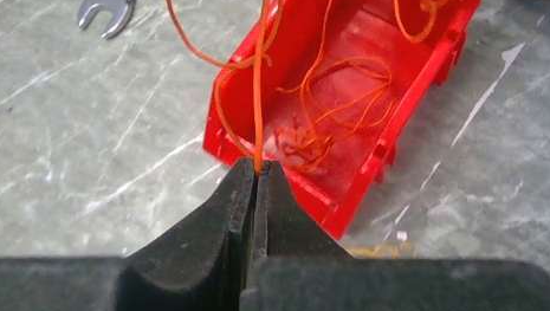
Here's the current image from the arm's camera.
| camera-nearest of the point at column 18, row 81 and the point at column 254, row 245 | the point at column 254, row 245 |
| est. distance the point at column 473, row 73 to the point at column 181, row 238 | 35.3 cm |
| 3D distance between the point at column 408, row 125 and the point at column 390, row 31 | 8.0 cm |
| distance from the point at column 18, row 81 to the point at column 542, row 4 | 45.1 cm |
